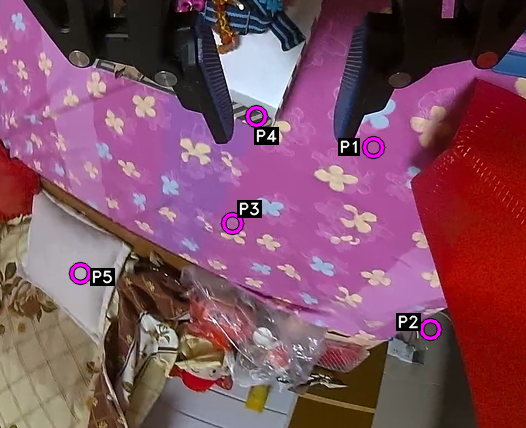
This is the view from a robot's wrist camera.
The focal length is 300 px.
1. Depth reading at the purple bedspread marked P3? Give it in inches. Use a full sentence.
The estimated depth of the purple bedspread marked P3 from the camera is 18.2 in.
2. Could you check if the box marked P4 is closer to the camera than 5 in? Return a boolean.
False
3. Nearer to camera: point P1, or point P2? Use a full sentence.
Checking point P1 against point P2, the one with less depth is point P1.
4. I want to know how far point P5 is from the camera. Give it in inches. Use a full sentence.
Point P5 has a depth from the camera of 31.1 in.
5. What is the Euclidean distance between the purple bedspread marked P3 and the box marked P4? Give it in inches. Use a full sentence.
The purple bedspread marked P3 and the box marked P4 sit about 8.9 in from each other.
